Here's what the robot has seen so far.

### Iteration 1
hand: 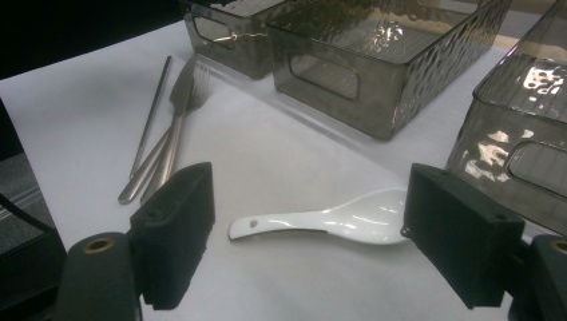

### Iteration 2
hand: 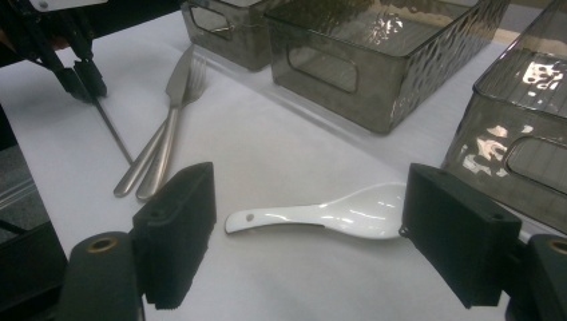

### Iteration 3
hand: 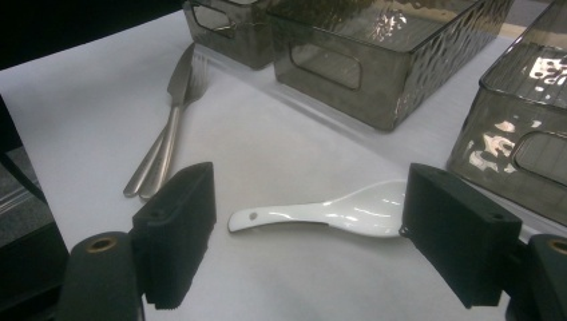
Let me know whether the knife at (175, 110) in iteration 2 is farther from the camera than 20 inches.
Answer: no
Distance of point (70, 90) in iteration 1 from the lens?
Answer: 15.0 inches

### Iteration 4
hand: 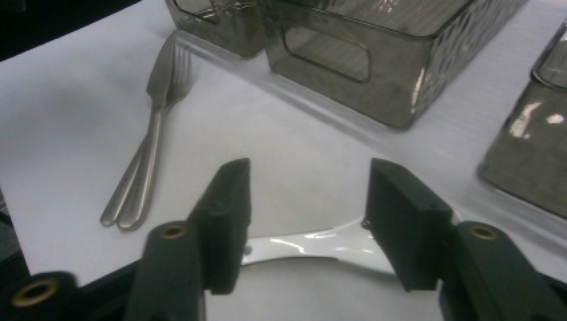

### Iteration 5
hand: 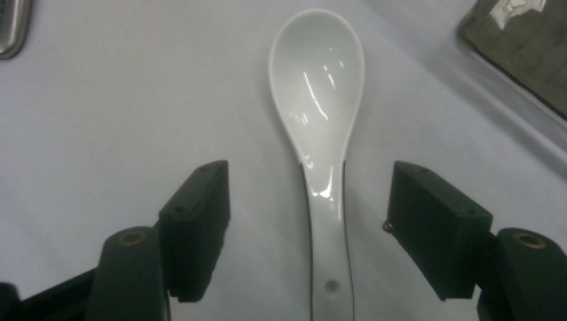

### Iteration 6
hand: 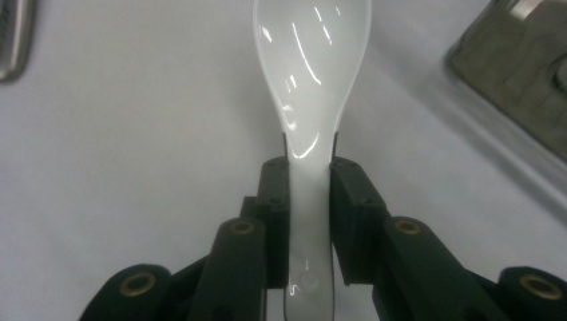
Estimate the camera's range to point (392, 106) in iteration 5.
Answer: 5.6 inches
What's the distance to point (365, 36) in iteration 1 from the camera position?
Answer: 16.6 inches
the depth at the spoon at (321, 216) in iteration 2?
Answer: 8.2 inches
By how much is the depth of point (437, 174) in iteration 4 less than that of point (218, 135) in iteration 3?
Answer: 3.3 inches
